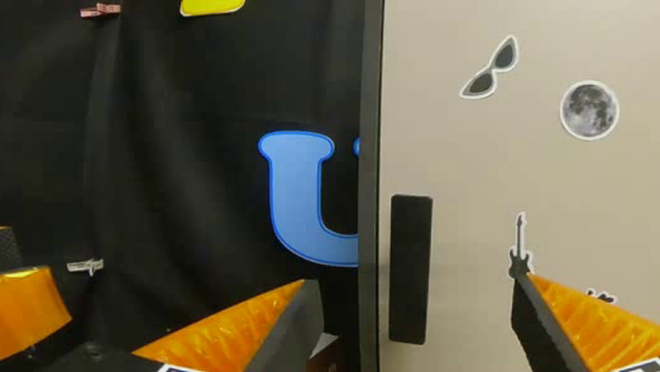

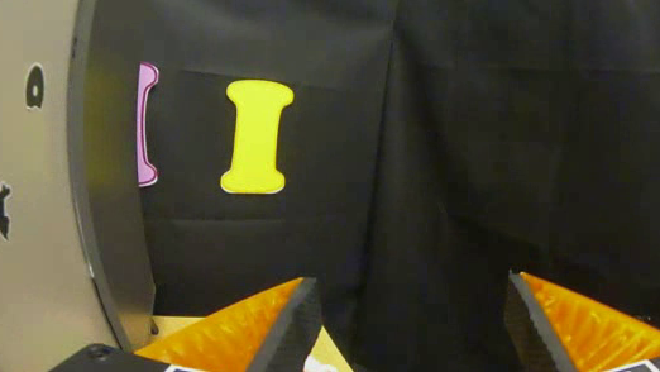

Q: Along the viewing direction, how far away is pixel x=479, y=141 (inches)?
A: approximately 30.1 inches
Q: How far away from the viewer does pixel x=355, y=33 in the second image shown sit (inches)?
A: approximately 36.9 inches
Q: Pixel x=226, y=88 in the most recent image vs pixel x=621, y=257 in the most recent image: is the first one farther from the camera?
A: yep
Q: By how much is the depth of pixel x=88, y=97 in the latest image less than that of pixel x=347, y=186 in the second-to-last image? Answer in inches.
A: 15.1 inches
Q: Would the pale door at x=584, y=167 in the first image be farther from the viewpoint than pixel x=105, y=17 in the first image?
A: nope
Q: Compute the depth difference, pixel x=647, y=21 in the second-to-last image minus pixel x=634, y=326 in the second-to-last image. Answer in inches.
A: approximately 4.7 inches
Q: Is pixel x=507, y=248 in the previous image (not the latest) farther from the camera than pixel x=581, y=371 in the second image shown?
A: yep
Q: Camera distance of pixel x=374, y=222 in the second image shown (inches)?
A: approximately 43.4 inches
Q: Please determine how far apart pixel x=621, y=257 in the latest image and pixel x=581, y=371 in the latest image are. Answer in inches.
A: approximately 22.1 inches
